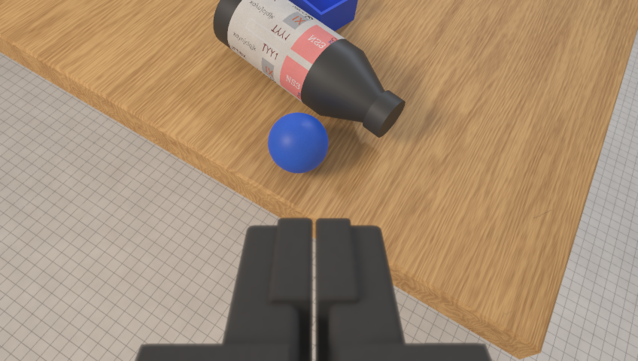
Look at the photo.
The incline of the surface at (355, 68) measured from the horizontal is 25°.
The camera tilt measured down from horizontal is 60°.
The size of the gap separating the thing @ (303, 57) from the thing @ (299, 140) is 10mm.
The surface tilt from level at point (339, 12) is 90°.
